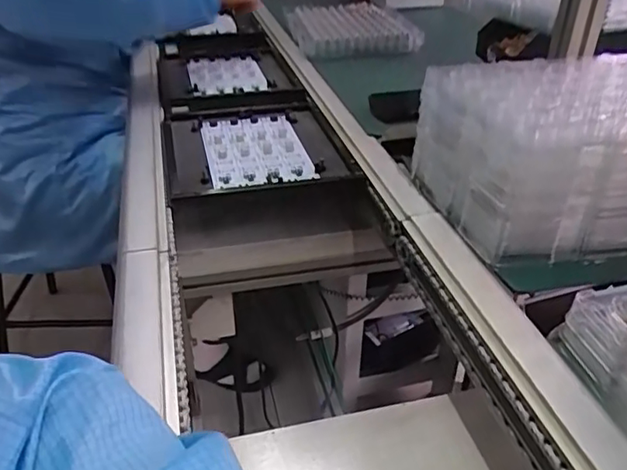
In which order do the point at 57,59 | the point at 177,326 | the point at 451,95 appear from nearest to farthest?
the point at 451,95
the point at 177,326
the point at 57,59

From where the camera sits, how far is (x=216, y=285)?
2.614 feet

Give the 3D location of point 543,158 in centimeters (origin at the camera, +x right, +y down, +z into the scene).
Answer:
(19.7, -6.5, 48.5)

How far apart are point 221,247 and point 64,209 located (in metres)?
0.459

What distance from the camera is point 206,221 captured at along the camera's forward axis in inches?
28.07

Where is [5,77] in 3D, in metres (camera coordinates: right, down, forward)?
(-0.497, -0.255, 0.914)

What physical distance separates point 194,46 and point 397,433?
31.30 inches

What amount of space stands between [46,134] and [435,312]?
0.777 m

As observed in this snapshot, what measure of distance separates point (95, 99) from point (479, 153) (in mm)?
726

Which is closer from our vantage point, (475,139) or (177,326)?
(475,139)

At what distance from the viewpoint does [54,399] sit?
29.6 cm

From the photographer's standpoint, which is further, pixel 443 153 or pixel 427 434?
pixel 443 153

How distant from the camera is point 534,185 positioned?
500mm

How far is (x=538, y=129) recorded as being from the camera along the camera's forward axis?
0.500m

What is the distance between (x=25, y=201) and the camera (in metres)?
1.050

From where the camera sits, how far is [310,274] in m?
0.827

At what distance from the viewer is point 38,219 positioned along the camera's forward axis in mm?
1084

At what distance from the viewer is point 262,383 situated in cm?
139.3

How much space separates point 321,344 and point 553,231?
2.040 ft

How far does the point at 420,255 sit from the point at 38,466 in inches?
15.69

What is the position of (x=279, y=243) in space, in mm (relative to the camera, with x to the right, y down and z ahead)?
(-46, 11, 778)

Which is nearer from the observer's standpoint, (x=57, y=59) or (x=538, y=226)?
(x=538, y=226)

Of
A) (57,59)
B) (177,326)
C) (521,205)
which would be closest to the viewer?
(521,205)
